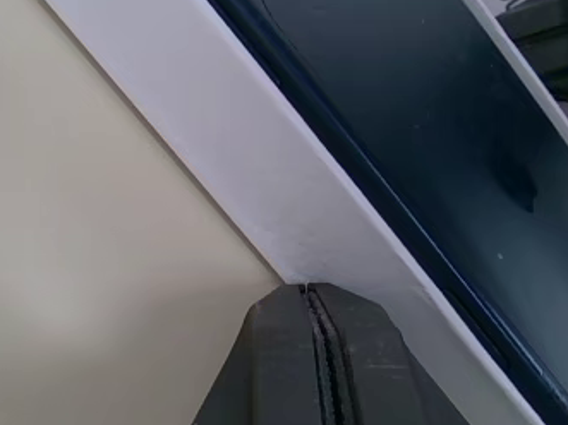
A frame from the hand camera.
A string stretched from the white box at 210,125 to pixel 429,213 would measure 0.033 meters.
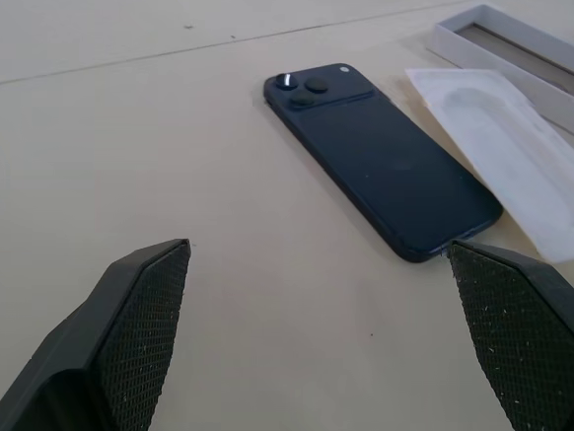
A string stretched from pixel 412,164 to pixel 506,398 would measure 0.166 meters.
